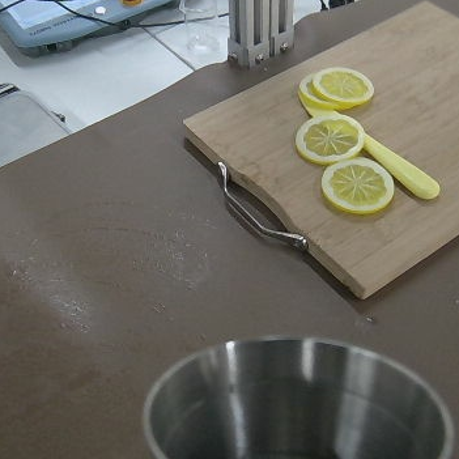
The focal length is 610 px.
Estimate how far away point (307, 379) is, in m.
0.235
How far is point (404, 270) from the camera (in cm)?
45.8
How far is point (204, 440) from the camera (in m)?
0.230
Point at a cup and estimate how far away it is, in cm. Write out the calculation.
Position in the image: (196, 7)
Edges: (184, 22), (215, 20)
Size in pixels = sqrt((215 - 184)^2 + (22 - 20)^2) = 31 px
Actual size: about 4.5 cm
Depth = focal length * actual size / size in pixels = 610 * 4.5 / 31 = 88.5 cm
